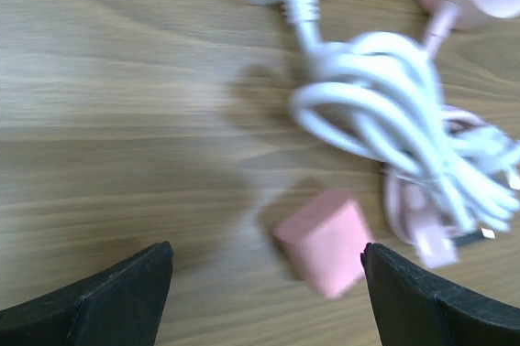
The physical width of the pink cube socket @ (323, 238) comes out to 4 centimeters.
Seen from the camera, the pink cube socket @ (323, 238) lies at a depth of 17 centimeters.
